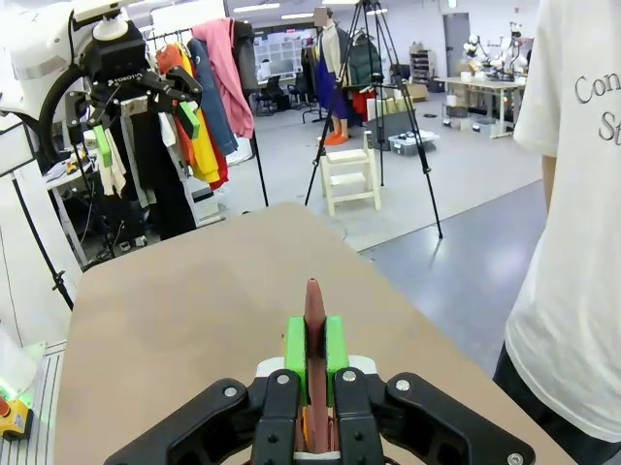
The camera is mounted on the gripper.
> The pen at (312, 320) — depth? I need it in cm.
Estimated at 14.0 cm.
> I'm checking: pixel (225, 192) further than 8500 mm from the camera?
No
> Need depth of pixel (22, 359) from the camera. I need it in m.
I'd estimate 0.615 m.
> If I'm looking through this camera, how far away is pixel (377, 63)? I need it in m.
Approximately 3.781 m.
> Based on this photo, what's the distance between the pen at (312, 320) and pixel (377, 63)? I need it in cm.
Close to 430.6 cm.
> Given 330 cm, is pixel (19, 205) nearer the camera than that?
Yes
